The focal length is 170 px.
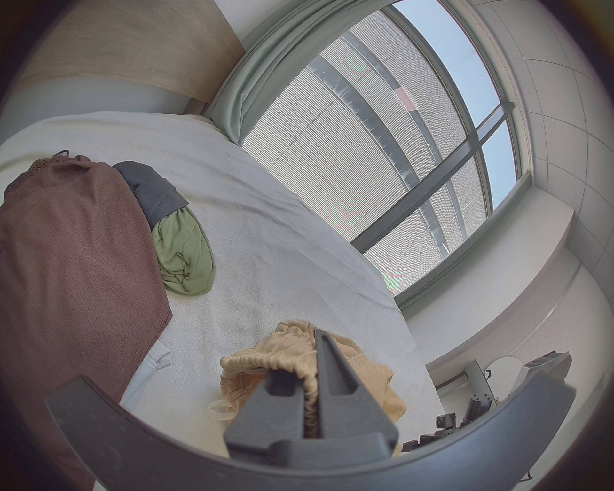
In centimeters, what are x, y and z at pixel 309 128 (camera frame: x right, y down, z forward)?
(1.9, -78.5, 97.1)

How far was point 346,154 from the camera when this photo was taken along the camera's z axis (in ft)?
3.61

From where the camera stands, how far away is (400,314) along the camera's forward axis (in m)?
1.08

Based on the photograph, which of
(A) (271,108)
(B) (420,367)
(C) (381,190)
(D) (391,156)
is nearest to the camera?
(B) (420,367)

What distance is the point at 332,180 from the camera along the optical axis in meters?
1.21

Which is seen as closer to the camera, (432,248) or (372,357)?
(372,357)

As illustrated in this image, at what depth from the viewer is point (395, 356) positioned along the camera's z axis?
1.811 ft

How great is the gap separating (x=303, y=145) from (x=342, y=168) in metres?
0.34

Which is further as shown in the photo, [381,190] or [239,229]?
[381,190]

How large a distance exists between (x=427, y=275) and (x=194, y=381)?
2.13m

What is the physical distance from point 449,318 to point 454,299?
224 millimetres

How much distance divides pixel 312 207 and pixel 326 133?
569mm

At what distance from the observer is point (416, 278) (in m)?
1.78

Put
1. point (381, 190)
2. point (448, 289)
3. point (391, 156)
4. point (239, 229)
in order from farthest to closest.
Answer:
point (448, 289), point (381, 190), point (391, 156), point (239, 229)

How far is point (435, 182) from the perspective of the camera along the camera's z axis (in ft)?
3.80

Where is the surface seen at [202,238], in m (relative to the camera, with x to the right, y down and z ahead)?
(-0.175, -0.012, 0.250)

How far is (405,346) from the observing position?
28.23 inches

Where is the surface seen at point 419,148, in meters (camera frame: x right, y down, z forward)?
(0.949, -0.823, 1.098)

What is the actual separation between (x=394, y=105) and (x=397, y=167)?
48.9 cm

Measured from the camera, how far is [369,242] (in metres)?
1.43

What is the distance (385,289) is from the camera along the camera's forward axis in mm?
1267

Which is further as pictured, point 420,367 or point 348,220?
point 348,220

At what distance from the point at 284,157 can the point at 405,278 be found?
5.909 ft
